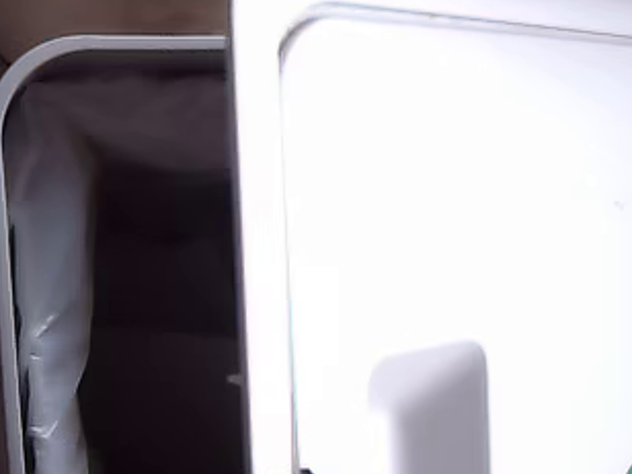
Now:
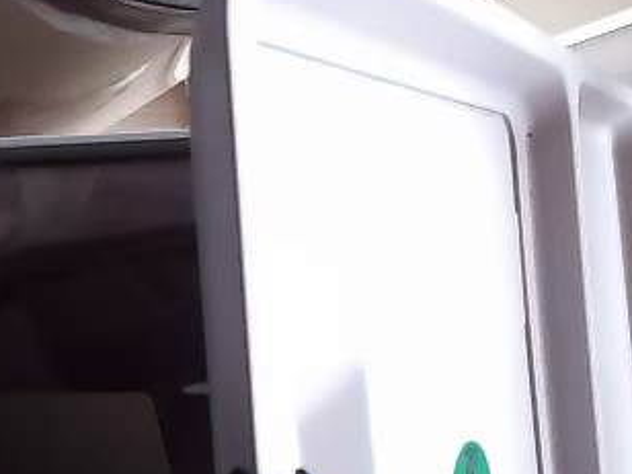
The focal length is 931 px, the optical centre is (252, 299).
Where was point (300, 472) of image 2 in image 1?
moved
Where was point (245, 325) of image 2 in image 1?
moved
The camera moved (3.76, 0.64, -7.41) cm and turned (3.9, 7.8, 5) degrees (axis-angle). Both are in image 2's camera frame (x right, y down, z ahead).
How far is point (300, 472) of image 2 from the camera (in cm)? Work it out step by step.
In image 1: it moved, so can't triangulate
Depth ≈ 12.7 cm
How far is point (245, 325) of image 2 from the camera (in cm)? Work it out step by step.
In image 1: it moved, so can't triangulate
Depth ≈ 11.7 cm
